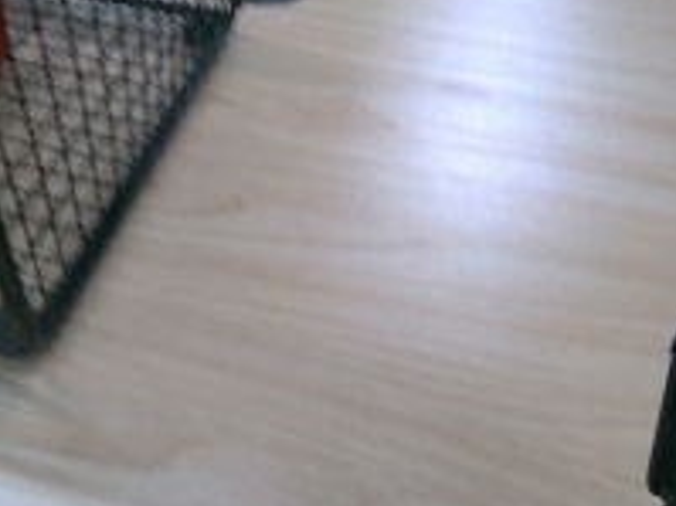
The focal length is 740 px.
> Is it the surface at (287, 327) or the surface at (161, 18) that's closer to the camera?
surface at (287, 327)
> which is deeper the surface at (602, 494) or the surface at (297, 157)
surface at (297, 157)
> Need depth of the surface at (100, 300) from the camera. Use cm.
22.6
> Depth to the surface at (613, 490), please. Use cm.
20.3
